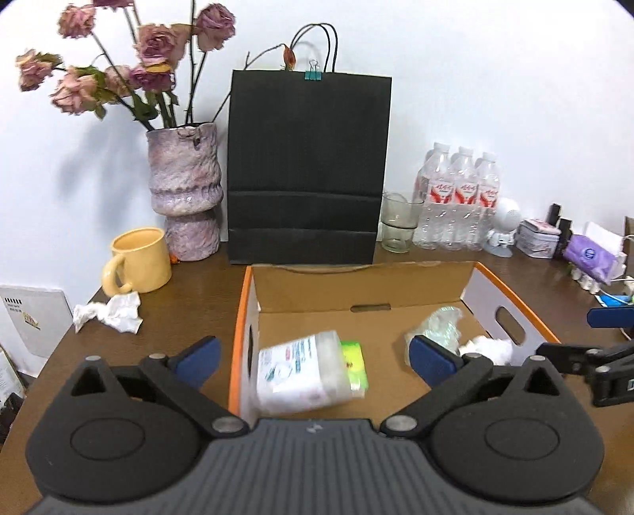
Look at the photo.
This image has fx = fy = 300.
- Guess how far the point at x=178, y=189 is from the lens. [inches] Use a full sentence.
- In camera coordinates, the point at x=178, y=189 has a depth of 16.9 in.
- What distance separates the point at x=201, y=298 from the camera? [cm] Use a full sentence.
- The distance between the lens and the point at x=201, y=298 is 41.3 cm.
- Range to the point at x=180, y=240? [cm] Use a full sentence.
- The distance from the camera to the point at x=180, y=240 is 48.8 cm.
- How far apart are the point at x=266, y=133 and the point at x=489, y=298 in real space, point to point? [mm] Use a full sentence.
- The direct distance between the point at x=266, y=133 and the point at x=489, y=298 works out to 412 mm.
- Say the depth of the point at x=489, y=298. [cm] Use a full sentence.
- Along the camera's viewing axis, the point at x=489, y=298 is 36.5 cm out.
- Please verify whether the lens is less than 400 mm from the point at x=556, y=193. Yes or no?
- No
